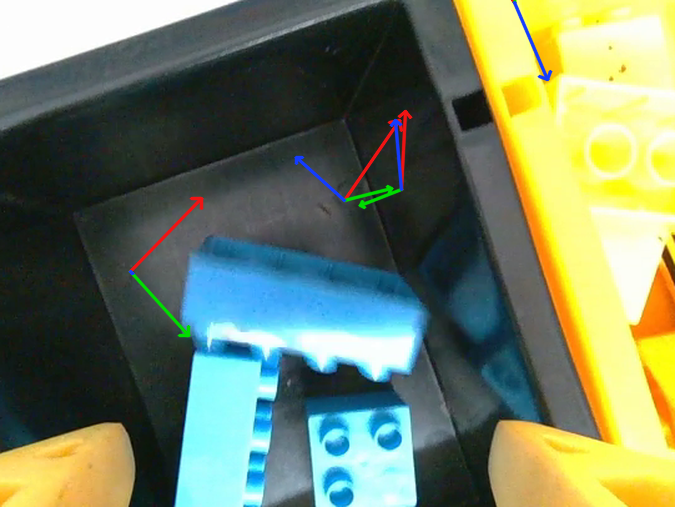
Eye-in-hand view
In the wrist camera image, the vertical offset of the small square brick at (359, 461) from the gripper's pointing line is 0.05 m down.
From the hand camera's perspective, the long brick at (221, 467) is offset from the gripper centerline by 0.04 m down.
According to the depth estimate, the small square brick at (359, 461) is 0.15 m from the camera.
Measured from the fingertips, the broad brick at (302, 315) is 0.04 m away.
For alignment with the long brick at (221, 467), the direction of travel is left.
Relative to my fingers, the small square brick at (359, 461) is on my right.
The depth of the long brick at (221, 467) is 0.14 m.
